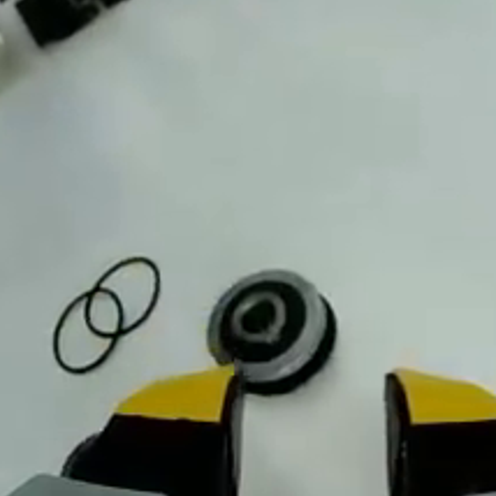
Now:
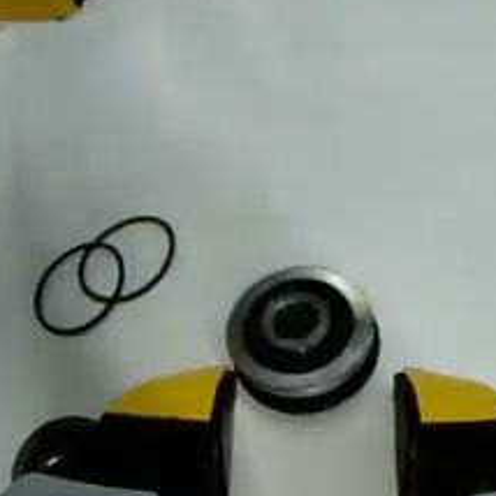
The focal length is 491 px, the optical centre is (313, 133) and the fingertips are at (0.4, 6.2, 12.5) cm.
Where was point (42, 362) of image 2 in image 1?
[69, 401]
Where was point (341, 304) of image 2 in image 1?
[294, 296]
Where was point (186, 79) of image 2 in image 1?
[146, 126]
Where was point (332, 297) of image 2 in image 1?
[286, 292]
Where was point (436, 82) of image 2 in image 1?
[368, 82]
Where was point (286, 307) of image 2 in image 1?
[251, 307]
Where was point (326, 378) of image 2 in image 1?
[290, 360]
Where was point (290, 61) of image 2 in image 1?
[234, 91]
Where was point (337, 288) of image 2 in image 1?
[290, 284]
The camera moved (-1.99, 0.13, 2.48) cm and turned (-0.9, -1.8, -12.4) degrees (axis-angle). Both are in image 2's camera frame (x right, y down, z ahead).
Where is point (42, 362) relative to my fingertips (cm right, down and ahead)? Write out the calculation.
In image 1: (69, 401)
Lens distortion: too large to triangulate
Depth by eye ≈ 14.5 cm
Right of the camera ≈ -9.9 cm
Down from the camera ≈ 8.4 cm
From the fingertips = (right, down, depth) - fingertips = (-9.9, 8.4, 14.5) - (0.4, 6.2, 12.5) = (-10.3, 2.2, 2.0) cm
Between the fingers? no
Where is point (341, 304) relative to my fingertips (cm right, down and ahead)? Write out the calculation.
In image 1: (294, 296)
Lens distortion: small
Without the rotation = (294, 296) rotated by (0.9, 1.8, 12.4) degrees = (276, 281)
Shift in x = 276 - 341 = -65 px
Pixels from centre = 276 - 313 = -37 px
Depth = (focal length · move right - pixels from centre · move ahead) / shift = (491 · (-1.99) - (-37) · 2.48) / (-65) = (-977.09 - (-91.76)) / (-65) = -885.33 / (-65) = 13.6 cm
Right of the camera ≈ 0.8 cm
Down from the camera ≈ 5.0 cm
From the fingertips = (right, down, depth) - fingertips = (0.8, 5.0, 13.6) - (0.4, 6.2, 12.5) = (0.4, -1.2, 1.1) cm
Between the fingers? maybe
